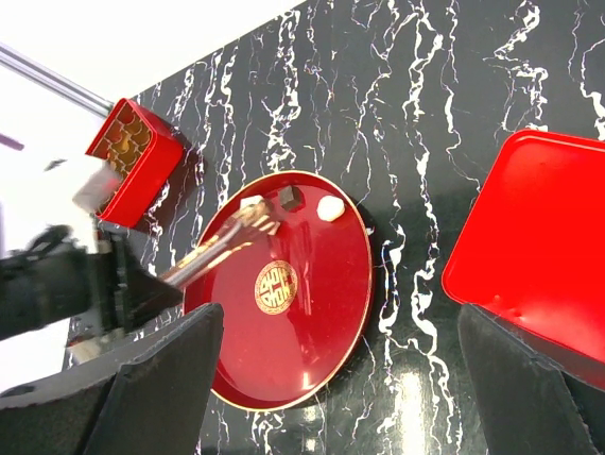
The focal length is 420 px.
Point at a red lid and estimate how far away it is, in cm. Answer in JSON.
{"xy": [567, 249], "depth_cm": 37.4}
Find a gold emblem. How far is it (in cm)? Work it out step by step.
Position in the image: (277, 281)
Edge pixels: (275, 260), (275, 314)
Apparent size = 314 − 260 = 54 px
Real size ≈ 7.0 cm
Depth = focal length × real size ÷ apparent size = 420 × 7.0 ÷ 54 = 54.4 cm
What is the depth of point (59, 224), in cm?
33.0
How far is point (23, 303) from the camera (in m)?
0.308
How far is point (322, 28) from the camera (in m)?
0.621
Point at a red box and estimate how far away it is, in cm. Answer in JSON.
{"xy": [135, 140], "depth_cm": 75.9}
